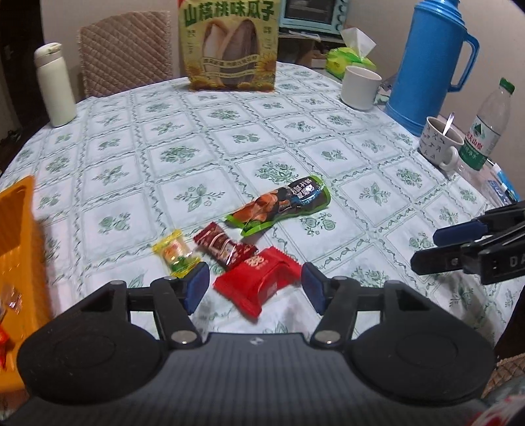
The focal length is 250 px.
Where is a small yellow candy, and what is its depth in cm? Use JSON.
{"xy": [176, 257], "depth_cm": 20.2}
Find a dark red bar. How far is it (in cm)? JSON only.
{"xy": [225, 247], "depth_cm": 21.0}
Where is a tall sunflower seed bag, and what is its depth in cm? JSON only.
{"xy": [229, 45], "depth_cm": 39.8}
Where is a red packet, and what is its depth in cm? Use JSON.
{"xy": [259, 283], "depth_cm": 18.0}
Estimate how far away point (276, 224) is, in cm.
24.9
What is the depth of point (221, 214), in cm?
25.3
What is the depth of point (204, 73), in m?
0.445
